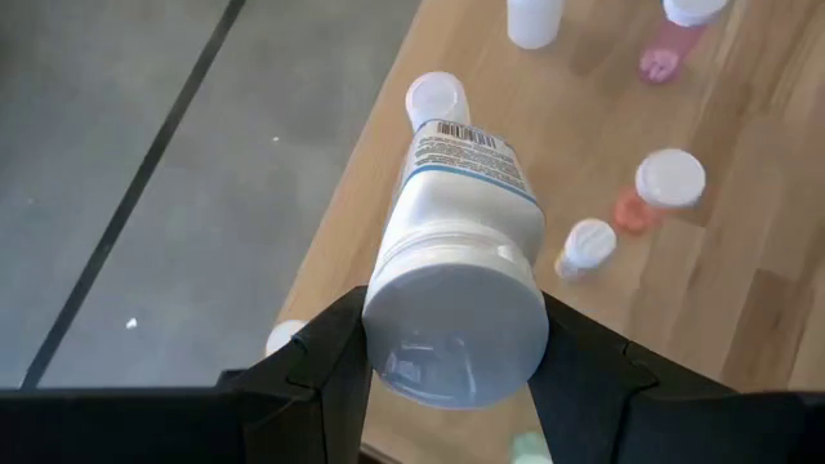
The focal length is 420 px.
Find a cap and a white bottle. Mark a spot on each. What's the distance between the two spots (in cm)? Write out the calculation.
Cap: pixel (672, 172), depth ≈ 18.0 cm
White bottle: pixel (454, 304), depth ≈ 8.3 cm
Gap in the image plane ≈ 11.2 cm
Depth gap = 18.0 − 8.3 = 9.7 cm
Total distance = √(gap in the image plane² + depth gap²) = √(11.2² + 9.7²) = 14.8 cm
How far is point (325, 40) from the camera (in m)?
1.53
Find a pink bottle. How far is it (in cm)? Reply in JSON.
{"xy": [663, 68], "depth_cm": 24.5}
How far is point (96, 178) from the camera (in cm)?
163.2
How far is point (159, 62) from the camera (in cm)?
169.2
